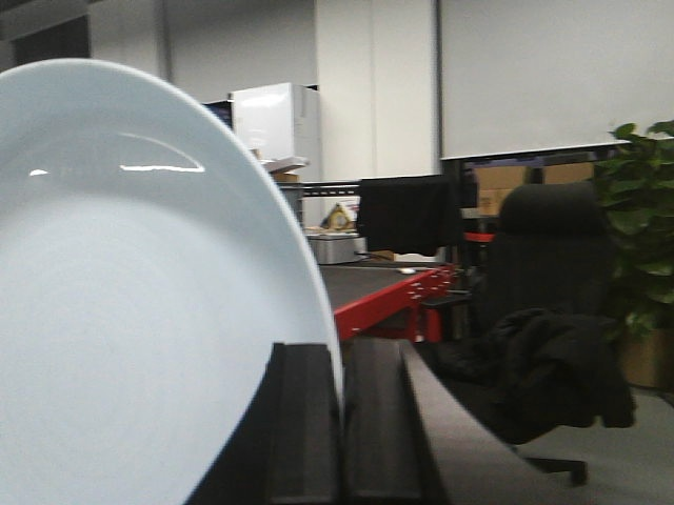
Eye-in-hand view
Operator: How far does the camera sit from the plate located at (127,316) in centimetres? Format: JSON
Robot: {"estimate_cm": 16.0}
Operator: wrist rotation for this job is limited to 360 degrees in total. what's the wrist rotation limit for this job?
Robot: the wrist rotation is limited to 360 degrees in total.
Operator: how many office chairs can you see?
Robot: just one
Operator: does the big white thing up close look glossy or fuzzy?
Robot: smooth and glossy
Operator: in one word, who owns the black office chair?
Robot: unknown
